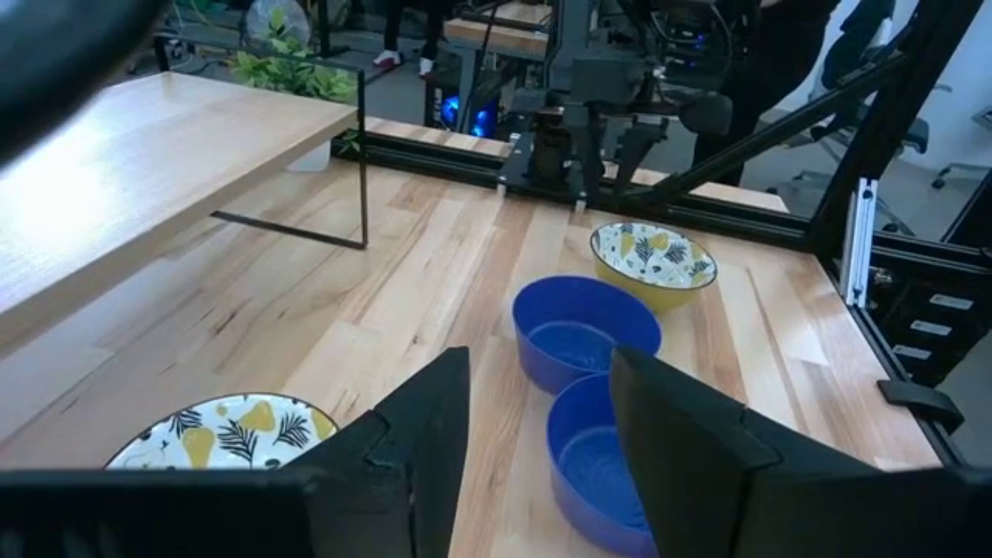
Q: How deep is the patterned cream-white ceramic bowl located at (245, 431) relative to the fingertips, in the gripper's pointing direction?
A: Approx. 147mm.
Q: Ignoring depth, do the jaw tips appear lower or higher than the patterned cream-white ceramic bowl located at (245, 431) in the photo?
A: In the photo, the jaw tips appear higher than the patterned cream-white ceramic bowl located at (245, 431).
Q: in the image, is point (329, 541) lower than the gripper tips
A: Yes.
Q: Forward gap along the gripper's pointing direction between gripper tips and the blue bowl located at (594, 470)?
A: It's 182mm.
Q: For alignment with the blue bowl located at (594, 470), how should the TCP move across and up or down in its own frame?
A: To line the gripper up with the blue bowl located at (594, 470) in its own frame, it should move 54mm right and 182mm down.
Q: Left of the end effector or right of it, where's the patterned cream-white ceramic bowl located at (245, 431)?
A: It's left for the patterned cream-white ceramic bowl located at (245, 431).
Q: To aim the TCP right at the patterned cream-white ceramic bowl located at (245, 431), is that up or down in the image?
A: Down.
